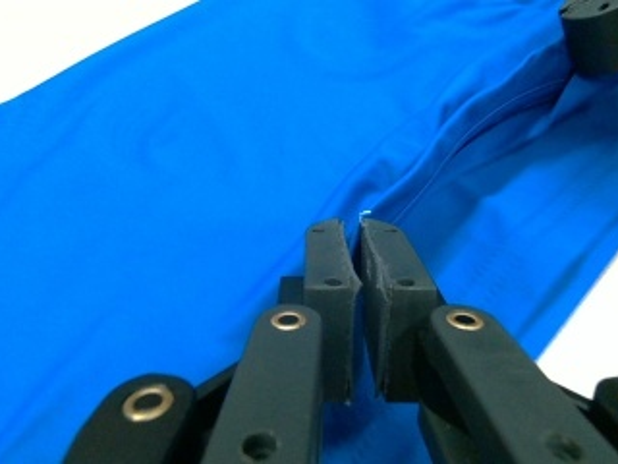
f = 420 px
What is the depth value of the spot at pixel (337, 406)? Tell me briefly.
Somewhere near 9.6 centimeters.
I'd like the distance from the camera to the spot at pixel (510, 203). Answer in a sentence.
The camera is 14.9 centimeters from the spot at pixel (510, 203).
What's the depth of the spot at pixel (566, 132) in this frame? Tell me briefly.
16.9 centimeters from the camera.
